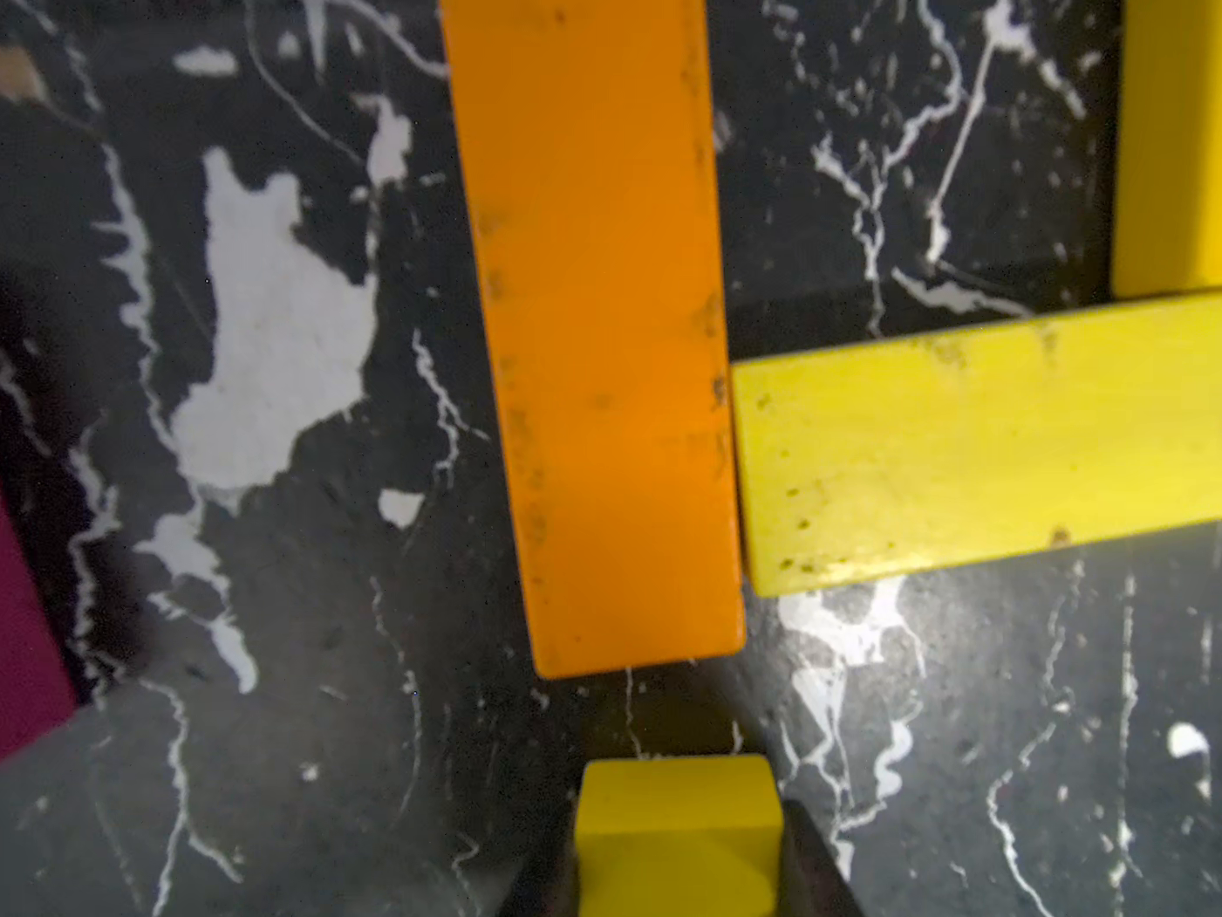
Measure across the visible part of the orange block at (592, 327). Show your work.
Actual span ≈ 2.7 cm
Opposite edges: (487, 335), (723, 319)
Span in pixels = √((723 - 487)² + (335 - 319)²) = 237 px
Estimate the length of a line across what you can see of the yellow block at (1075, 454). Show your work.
Actual span ≈ 2.8 cm
Opposite edges: (1055, 317), (1089, 541)
Span in pixels = √((1089 - 1055)² + (541 - 317)²) = 227 px
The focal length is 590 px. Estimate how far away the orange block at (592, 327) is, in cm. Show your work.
Depth = focal length · actual span / span in pixels = 590 · 2.7 / 237 = 6.7 cm
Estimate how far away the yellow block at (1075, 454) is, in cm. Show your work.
Depth = focal length · actual span / span in pixels = 590 · 2.8 / 227 = 7.3 cm
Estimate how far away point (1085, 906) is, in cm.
11.0
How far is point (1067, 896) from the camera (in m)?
0.109
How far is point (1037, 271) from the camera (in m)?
0.085
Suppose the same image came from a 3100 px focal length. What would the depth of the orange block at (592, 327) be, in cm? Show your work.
Depth = focal length · actual span / span in pixels = 3100 · 2.7 / 237 = 35.3 cm
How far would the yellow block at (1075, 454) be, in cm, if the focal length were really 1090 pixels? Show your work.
Depth = focal length · actual span / span in pixels = 1090 · 2.8 / 227 = 13.4 cm
